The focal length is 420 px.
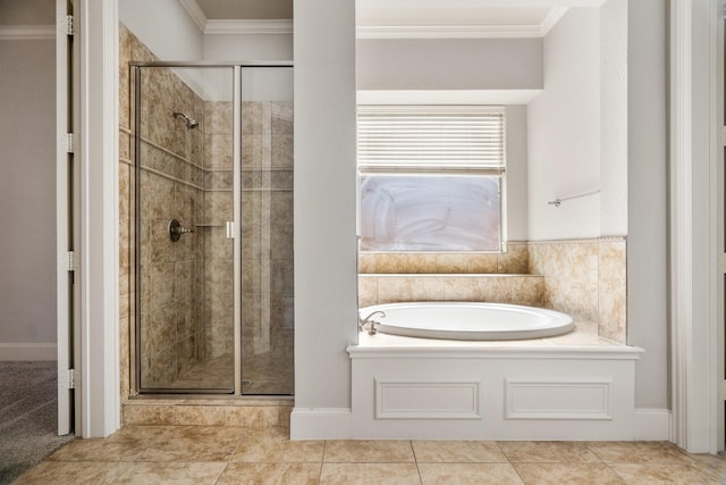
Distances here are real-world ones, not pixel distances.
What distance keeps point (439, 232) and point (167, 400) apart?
89.2 inches

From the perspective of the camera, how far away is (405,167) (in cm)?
338

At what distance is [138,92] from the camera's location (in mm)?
2191

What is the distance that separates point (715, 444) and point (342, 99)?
226cm

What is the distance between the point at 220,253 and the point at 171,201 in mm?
400

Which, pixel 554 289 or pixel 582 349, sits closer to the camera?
pixel 582 349

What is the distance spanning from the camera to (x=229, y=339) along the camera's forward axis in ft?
7.21

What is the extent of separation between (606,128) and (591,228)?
0.71 metres

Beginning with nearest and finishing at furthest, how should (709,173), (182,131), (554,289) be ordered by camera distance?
(709,173)
(182,131)
(554,289)

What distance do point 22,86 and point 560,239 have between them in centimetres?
366

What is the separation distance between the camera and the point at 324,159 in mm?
1963

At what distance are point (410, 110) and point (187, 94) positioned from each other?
1.75 meters

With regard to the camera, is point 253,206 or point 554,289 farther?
point 554,289

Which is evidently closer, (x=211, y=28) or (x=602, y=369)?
(x=602, y=369)

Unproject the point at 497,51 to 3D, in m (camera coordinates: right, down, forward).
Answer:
(1.00, -1.42, 3.13)

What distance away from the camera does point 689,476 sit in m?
1.64

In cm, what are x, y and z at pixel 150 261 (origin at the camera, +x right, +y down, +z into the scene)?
(-113, 10, 223)

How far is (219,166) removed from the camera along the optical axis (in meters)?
2.21

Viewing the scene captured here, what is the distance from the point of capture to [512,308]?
2857 millimetres

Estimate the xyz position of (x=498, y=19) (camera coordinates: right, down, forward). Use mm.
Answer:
(975, -1600, 3018)

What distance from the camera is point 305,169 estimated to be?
1.96 m

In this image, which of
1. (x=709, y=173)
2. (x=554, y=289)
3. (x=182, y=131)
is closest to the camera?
(x=709, y=173)

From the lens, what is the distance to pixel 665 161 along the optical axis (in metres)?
1.98
